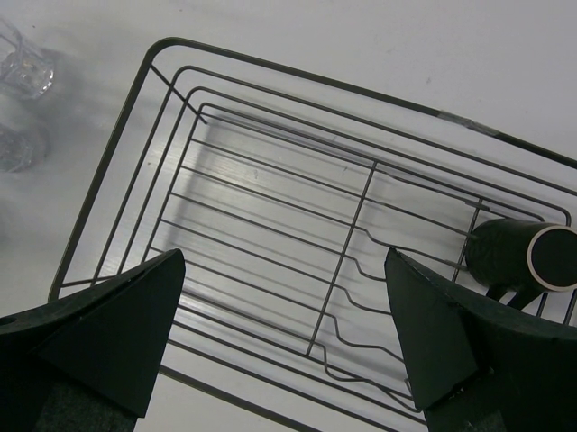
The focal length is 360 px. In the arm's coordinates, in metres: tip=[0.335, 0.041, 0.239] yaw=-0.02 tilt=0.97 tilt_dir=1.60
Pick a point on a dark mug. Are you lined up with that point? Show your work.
Dark mug: pixel (527, 258)
Where the gripper would land if lowered straight down: (309, 252)
Gap right in the picture ≈ 0.168 m
Gap up in the picture ≈ -0.005 m
Picture right, in the arm's axes = (cos(yaw), sin(yaw)) = (cos(-0.02), sin(-0.02)) = (1.000, -0.020)
Picture up, in the arm's axes = (-sin(yaw), cos(yaw)) = (0.020, 1.000)
Move = gap right × picture right + gap up × picture up = 0.168 × (1.000, -0.020) + (-0.005) × (0.020, 1.000) = (0.168, -0.008) m
Target = tip + move = (0.335, 0.041) + (0.168, -0.008) = (0.503, 0.033) m
Length of the move = √(0.168² + (-0.008)²) = 0.168 m
Lined up (within 0.02 m)? 0.168 ≥ 0.02, so no
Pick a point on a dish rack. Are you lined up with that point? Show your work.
Dish rack: pixel (283, 175)
Where the gripper would land if lowered straight down: (309, 252)
Gap right in the picture ≈ -0.027 m
Gap up in the picture ≈ 0.082 m
Picture right, in the arm's axes = (cos(yaw), sin(yaw)) = (cos(-0.02), sin(-0.02)) = (1.000, -0.020)
Picture up, in the arm's axes = (-sin(yaw), cos(yaw)) = (0.020, 1.000)
Move = gap right × picture right + gap up × picture up = -0.027 × (1.000, -0.020) + 0.082 × (0.020, 1.000) = (-0.025, 0.083) m
Target = tip + move = (0.335, 0.041) + (-0.025, 0.083) = (0.310, 0.124) m
Length of the move = √((-0.025)² + 0.083²) = 0.087 m
Lined up (within 0.02 m)? 0.087 ≥ 0.02, so no
